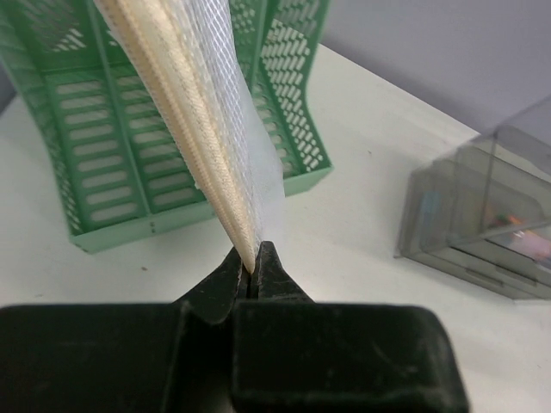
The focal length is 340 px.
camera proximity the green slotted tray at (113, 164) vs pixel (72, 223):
Pixel (72, 223)
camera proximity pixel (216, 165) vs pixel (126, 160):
Pixel (216, 165)
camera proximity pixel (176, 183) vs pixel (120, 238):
Pixel (120, 238)
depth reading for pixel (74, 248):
42 centimeters
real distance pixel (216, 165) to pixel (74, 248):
41 centimeters
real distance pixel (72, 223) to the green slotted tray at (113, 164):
11 centimeters
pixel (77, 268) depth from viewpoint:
42 centimeters
